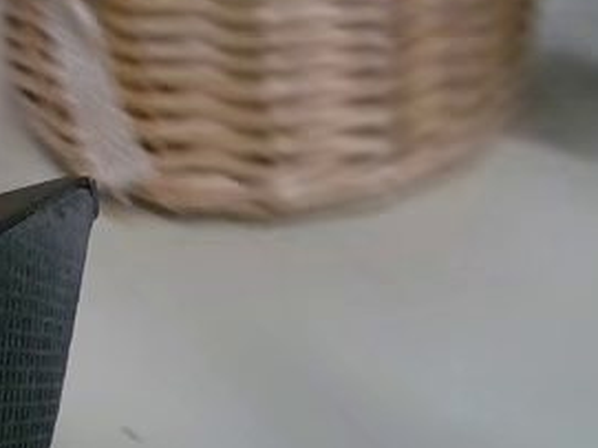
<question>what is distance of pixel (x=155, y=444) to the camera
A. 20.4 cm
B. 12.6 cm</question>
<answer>A</answer>
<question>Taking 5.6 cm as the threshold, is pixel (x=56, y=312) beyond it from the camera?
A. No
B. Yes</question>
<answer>B</answer>
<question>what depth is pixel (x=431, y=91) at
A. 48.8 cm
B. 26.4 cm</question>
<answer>B</answer>
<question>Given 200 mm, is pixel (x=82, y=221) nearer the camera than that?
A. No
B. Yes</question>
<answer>B</answer>
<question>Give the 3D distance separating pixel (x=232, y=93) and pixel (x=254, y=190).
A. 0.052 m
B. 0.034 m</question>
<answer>B</answer>
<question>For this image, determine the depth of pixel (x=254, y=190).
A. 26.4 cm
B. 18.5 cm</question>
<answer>A</answer>
